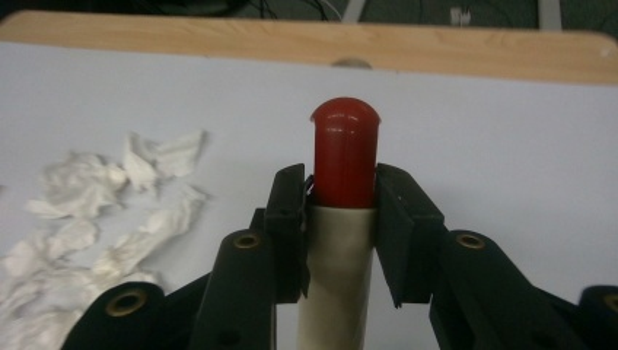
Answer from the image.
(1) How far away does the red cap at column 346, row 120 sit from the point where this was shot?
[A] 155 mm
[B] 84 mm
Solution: [B] 84 mm
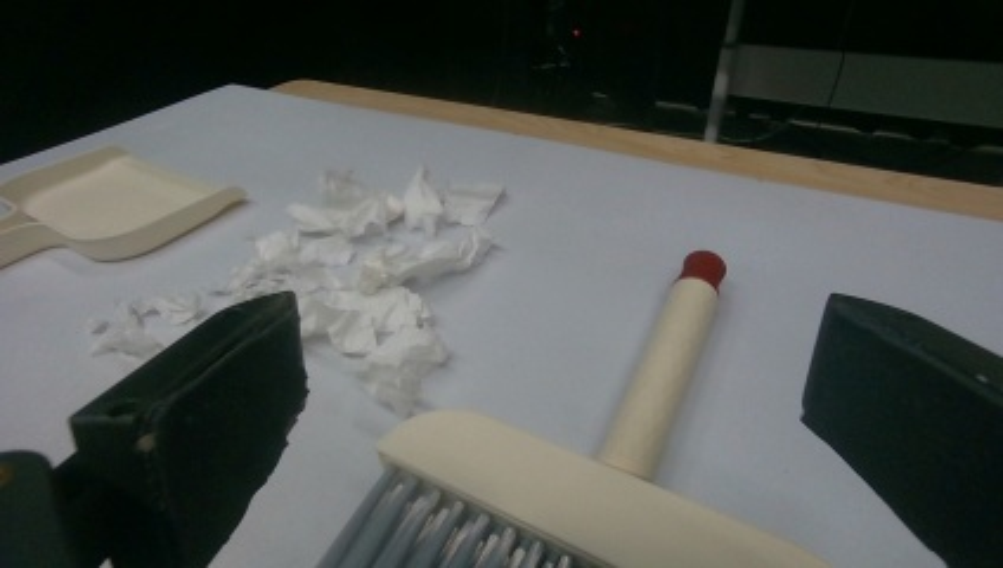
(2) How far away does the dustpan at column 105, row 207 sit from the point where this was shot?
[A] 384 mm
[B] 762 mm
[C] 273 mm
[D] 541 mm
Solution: [A] 384 mm
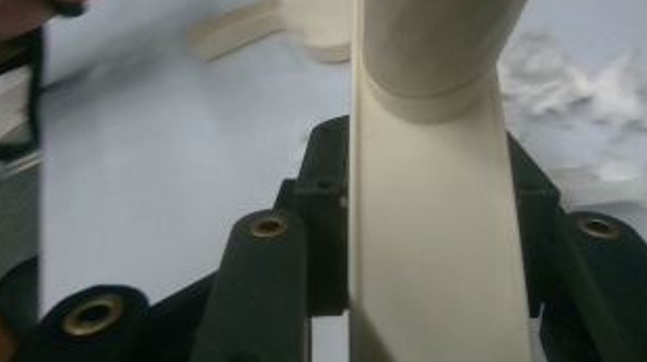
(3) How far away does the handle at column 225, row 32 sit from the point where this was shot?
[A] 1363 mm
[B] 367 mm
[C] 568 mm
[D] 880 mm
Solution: [B] 367 mm
